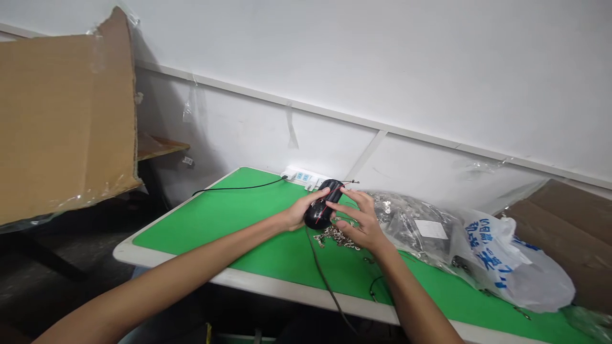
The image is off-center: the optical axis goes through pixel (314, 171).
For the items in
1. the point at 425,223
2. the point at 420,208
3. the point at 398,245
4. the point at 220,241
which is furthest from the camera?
the point at 420,208

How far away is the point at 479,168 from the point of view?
505 millimetres

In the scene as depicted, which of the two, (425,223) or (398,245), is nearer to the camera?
(398,245)

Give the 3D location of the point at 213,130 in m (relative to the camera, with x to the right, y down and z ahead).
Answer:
(-0.357, -0.193, 0.534)

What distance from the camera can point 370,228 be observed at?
282mm

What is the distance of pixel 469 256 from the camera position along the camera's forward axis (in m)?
0.346

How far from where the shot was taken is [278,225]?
0.946 feet

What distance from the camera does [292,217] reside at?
29.2 centimetres

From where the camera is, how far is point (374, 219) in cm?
29.1

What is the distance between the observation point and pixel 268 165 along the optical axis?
1.978 ft

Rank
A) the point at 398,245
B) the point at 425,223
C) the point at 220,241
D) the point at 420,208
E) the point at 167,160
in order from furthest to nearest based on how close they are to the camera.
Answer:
1. the point at 167,160
2. the point at 420,208
3. the point at 425,223
4. the point at 398,245
5. the point at 220,241

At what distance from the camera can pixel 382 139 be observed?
463 millimetres

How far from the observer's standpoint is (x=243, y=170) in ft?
1.816

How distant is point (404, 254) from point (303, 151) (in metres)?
0.493

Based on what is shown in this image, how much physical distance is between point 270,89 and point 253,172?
35.5 centimetres

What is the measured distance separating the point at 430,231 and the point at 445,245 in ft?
0.235

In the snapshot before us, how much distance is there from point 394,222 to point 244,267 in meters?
0.395

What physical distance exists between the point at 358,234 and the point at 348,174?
0.326 metres

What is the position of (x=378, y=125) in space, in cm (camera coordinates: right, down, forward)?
(18.6, -17.8, 43.9)

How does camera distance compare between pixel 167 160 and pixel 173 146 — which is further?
pixel 167 160

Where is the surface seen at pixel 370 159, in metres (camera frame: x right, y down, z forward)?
(0.191, -0.056, 0.516)

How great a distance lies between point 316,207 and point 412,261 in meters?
0.333

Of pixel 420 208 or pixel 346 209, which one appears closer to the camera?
pixel 346 209
